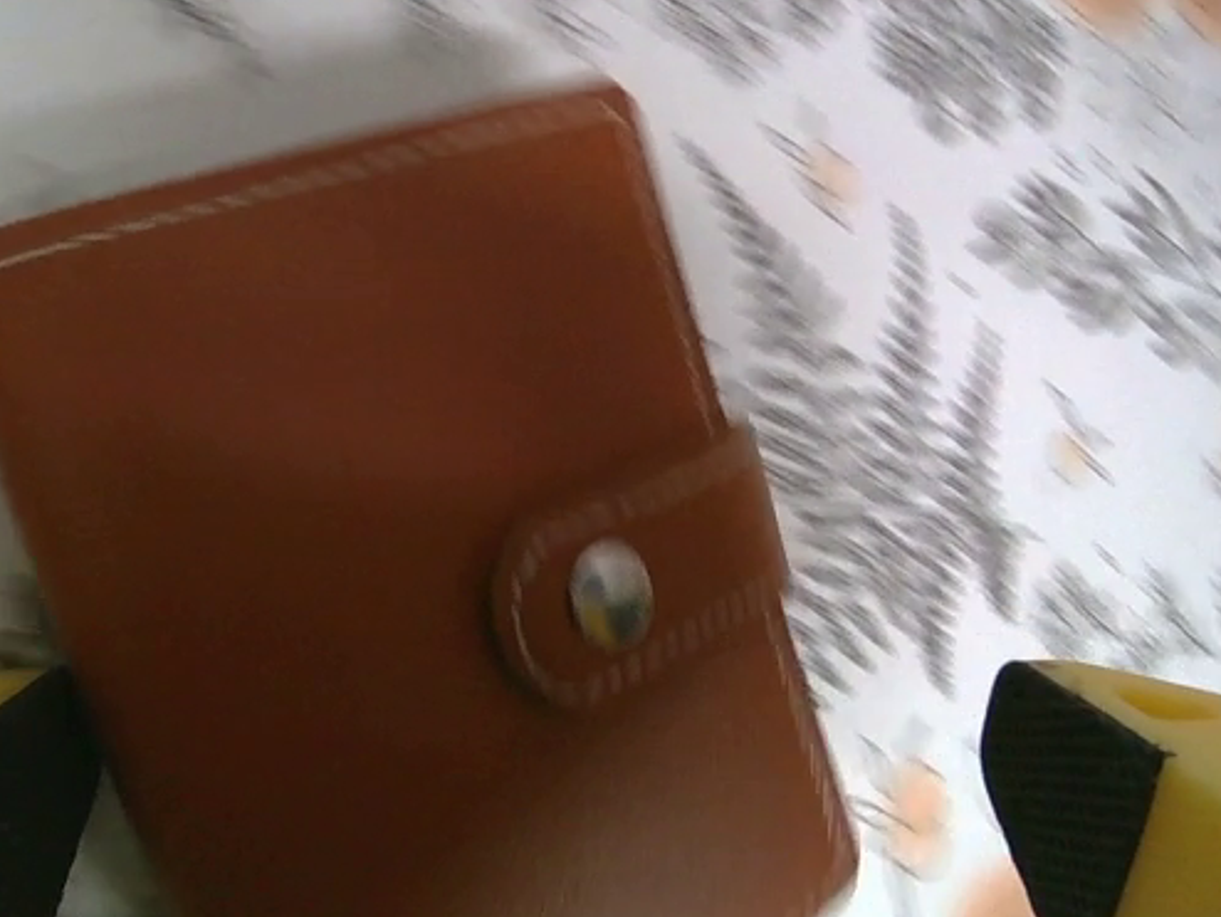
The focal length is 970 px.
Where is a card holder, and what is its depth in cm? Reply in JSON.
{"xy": [337, 507], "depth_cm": 9.1}
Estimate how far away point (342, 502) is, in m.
0.091
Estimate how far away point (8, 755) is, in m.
0.081
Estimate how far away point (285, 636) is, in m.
0.089
